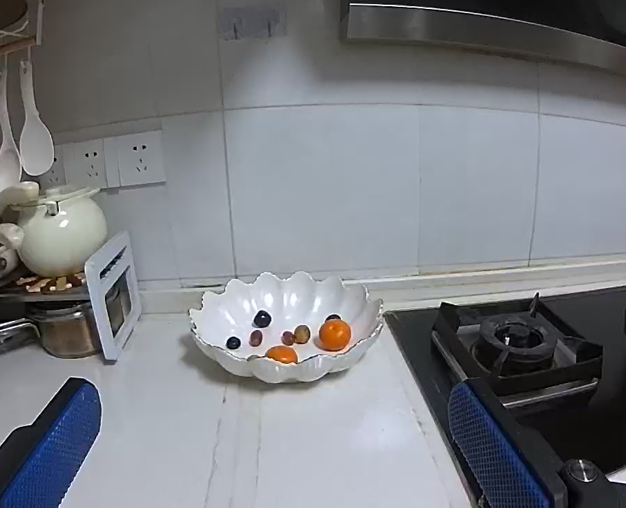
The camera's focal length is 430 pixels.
Compute the depth of the surface at <110, 376> in camera coordinates. Answer in a sentence.
From the viewpoint of this photo, the surface at <110, 376> is 560 mm away.

What's the distance to the surface at <41, 464> from the camera position? Answer in a sentence.
Looking through the camera, the surface at <41, 464> is about 68 mm away.

Which is further off, the surface at <315, 343> or the surface at <589, 232>? Answer in a sentence.
Of the surface at <315, 343> and the surface at <589, 232>, the more remote from the camera is the surface at <589, 232>.

